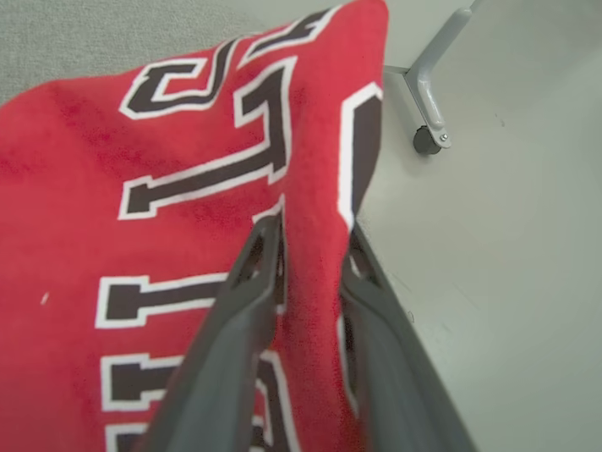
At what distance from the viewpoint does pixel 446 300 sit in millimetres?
703

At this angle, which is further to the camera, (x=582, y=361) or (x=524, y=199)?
(x=524, y=199)

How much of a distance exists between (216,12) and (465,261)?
2.040ft

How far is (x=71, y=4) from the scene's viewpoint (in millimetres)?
257

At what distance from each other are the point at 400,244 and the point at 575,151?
737mm

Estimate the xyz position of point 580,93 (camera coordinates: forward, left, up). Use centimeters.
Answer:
(130.8, -89.3, 42.2)

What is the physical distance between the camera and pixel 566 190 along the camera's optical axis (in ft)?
3.385

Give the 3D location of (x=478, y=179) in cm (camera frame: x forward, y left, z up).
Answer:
(93.0, -39.3, 10.5)

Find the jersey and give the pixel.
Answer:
(3, 245)

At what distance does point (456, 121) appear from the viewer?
1.003 m

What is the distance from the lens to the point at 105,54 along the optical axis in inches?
9.68

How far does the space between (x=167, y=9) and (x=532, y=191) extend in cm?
94.0

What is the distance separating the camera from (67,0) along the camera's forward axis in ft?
0.843

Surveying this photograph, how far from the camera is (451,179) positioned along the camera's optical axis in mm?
901

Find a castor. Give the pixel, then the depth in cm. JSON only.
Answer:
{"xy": [425, 140], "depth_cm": 89.6}

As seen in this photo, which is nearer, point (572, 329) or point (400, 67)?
point (572, 329)

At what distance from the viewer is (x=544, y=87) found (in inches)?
48.85

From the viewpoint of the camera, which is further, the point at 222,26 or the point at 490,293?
the point at 490,293

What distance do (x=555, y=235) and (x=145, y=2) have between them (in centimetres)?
95.6
